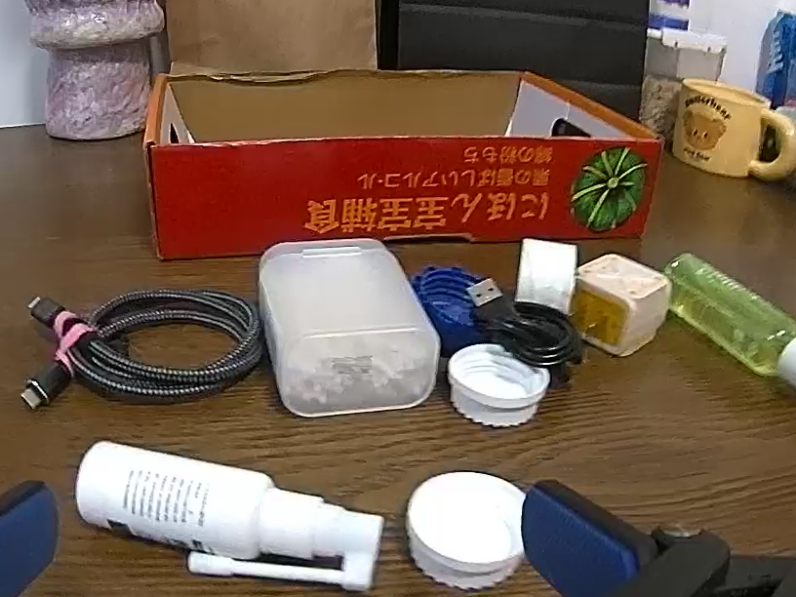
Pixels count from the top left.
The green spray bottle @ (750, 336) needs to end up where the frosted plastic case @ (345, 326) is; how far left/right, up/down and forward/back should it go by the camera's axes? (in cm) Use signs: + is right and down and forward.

(-20.2, -0.7, -2.5)

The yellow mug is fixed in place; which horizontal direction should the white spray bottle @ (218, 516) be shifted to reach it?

right

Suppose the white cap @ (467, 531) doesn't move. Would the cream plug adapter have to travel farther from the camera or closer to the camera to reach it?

closer

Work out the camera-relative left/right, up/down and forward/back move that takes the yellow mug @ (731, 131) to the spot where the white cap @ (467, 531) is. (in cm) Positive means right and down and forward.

(-35.6, 23.4, -36.7)

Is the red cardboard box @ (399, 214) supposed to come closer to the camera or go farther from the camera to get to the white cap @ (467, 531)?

closer

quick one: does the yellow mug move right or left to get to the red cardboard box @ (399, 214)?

left

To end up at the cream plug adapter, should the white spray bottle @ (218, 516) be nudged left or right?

right

